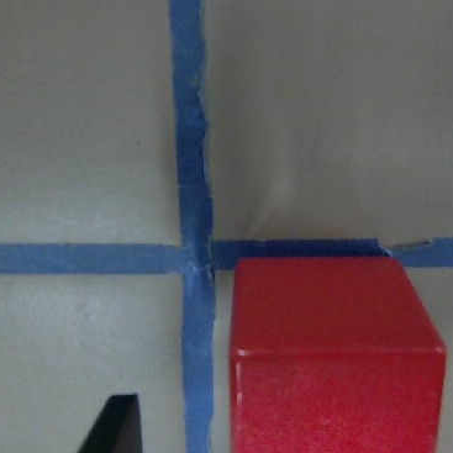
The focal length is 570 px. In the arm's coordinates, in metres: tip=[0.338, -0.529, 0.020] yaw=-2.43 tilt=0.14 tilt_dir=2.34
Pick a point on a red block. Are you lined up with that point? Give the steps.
Red block: at (340, 352)
Spot straight below the gripper: (308, 404)
Gap right in the picture ≈ 0.005 m
Gap up in the picture ≈ 0.030 m
Picture right, in the arm's axes = (cos(yaw), sin(yaw)) = (cos(-2.43), sin(-2.43)) = (-0.757, -0.653)
Picture up, in the arm's axes = (-sin(yaw), cos(yaw)) = (0.653, -0.757)
Move = gap right × picture right + gap up × picture up = 0.005 × (-0.757, -0.653) + 0.030 × (0.653, -0.757) = (0.016, -0.026) m
Target = tip + move = (0.338, -0.529) + (0.016, -0.026) = (0.354, -0.555) m
Distance to move = √(0.016² + (-0.026)²) = 0.031 m
Lined up (within 0.02 m)? 0.031 ≥ 0.02, so no
